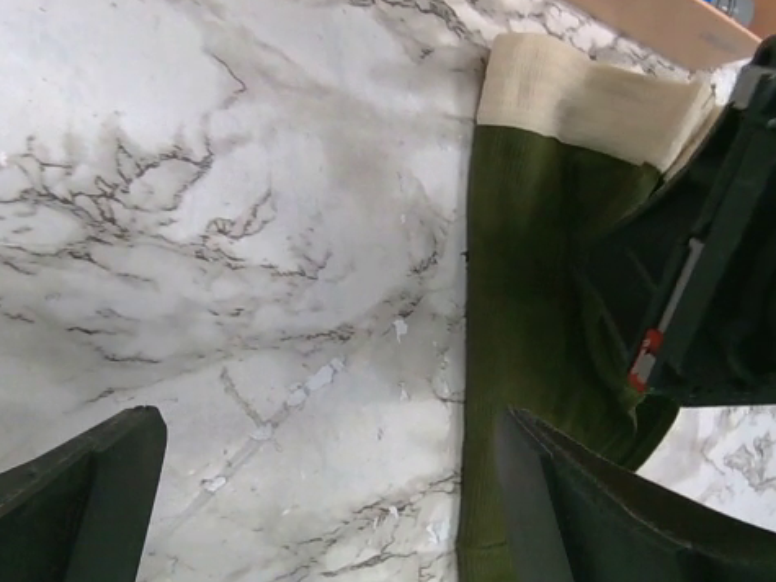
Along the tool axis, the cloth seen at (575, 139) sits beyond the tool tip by 169 millimeters.
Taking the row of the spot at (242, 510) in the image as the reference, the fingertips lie above it.
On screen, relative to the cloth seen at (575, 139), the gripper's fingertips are lower.
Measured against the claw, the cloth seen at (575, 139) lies right.
